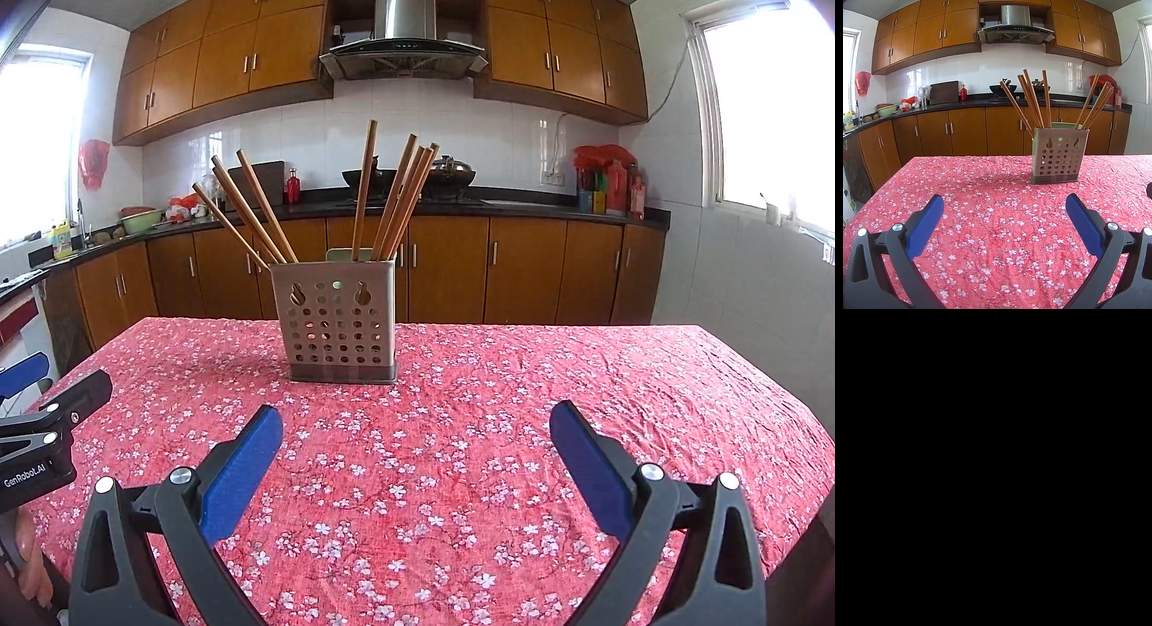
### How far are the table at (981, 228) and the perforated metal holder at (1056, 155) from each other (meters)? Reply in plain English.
Straight line: 0.22 m.

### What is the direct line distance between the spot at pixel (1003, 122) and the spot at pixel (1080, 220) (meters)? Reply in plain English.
Just about 1.37 m.

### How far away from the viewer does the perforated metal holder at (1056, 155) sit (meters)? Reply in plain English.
It's 0.31 m away.

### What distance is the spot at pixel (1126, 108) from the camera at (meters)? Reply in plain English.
Looks like 1.34 m.

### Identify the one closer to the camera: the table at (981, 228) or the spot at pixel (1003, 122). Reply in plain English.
the table at (981, 228)

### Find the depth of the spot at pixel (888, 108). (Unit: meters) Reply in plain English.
It's roughly 1.53 m from the lens.

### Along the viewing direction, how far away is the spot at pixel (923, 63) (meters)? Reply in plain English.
It's 1.61 m away.

